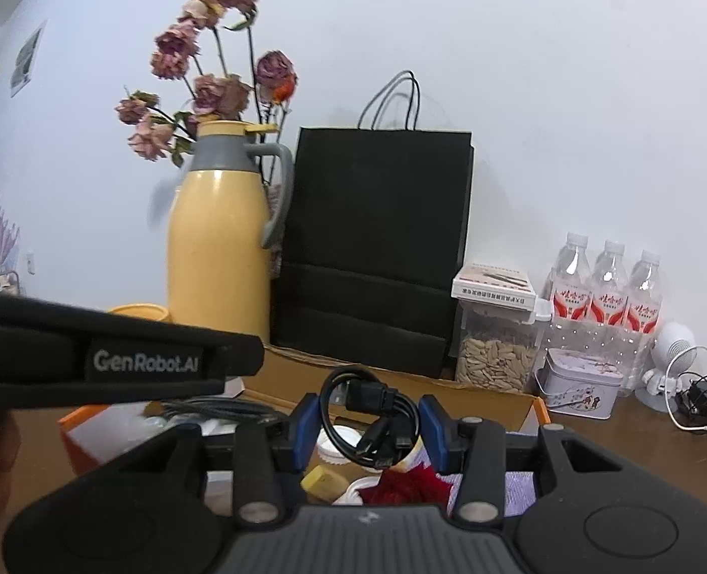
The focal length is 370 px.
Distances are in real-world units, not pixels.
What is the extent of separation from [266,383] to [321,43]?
0.583 metres

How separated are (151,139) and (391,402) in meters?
0.524

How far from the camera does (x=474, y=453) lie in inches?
2.99

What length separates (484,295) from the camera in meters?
0.405

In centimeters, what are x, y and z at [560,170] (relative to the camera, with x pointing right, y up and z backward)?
(30.8, 18.2, -48.3)

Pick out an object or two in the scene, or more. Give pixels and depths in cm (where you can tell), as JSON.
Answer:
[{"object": "box", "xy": [535, 412], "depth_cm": 28.9}, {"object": "yellow block", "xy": [324, 481], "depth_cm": 24.3}, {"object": "purple cloth", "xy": [520, 490], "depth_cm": 18.5}, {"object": "coiled black cable", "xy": [369, 419]}]

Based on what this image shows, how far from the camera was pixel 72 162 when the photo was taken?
3.009 ft

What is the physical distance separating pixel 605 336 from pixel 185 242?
0.575m

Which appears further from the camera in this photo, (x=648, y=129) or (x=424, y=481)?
(x=648, y=129)

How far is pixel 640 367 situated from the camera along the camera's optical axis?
43.5 centimetres

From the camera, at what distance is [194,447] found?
77 millimetres

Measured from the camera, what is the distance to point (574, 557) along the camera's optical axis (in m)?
0.037

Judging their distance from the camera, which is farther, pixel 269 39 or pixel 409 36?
pixel 269 39

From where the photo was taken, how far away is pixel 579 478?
57 mm

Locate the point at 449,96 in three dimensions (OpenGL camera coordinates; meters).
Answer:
(0.147, 0.304, -0.524)

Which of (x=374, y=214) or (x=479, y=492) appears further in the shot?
(x=374, y=214)

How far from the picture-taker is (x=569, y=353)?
45.1cm

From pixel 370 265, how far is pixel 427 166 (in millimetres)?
152
